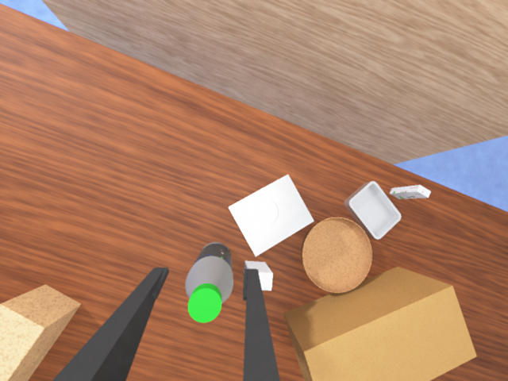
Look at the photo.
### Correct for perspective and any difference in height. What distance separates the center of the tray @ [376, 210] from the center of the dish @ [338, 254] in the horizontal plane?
11.3cm

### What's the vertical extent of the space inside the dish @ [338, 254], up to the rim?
2.1cm

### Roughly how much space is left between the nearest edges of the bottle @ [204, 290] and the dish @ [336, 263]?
12.3cm

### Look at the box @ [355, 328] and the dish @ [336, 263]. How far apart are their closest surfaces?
0.6cm

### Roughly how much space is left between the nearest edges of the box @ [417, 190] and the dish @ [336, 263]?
10.3cm

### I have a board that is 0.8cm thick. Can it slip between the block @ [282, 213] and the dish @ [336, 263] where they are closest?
yes

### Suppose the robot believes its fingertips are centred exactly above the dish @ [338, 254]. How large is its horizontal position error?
21.4cm

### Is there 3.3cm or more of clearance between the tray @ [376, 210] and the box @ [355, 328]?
yes

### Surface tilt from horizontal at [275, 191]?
0°

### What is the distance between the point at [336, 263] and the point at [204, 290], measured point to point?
28.7cm

